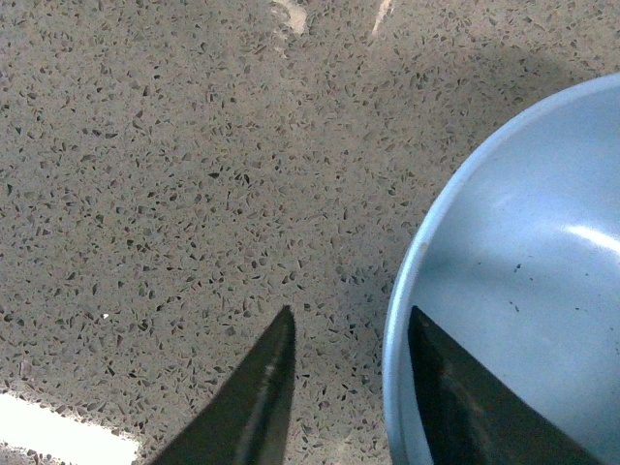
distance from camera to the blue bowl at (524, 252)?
13.1 cm
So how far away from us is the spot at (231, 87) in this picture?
13.9 cm
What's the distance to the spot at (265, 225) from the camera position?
13.2 cm
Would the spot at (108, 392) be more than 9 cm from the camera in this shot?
Yes
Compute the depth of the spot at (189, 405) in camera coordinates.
12.4 cm
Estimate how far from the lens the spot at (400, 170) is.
13.7 cm
